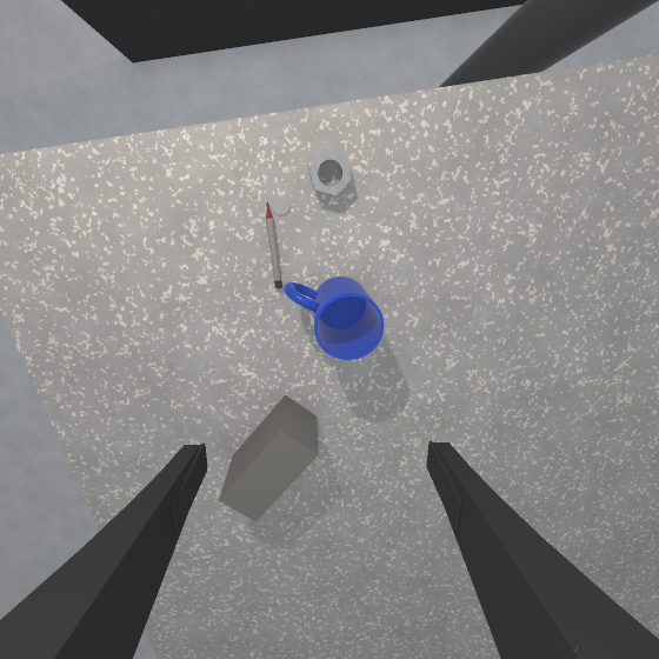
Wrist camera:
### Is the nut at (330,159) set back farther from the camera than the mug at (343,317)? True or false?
False

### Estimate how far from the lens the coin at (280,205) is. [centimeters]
38

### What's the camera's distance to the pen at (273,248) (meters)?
0.39

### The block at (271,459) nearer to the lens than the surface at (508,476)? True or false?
True

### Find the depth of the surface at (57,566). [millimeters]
1348

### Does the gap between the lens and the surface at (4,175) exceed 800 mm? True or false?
False

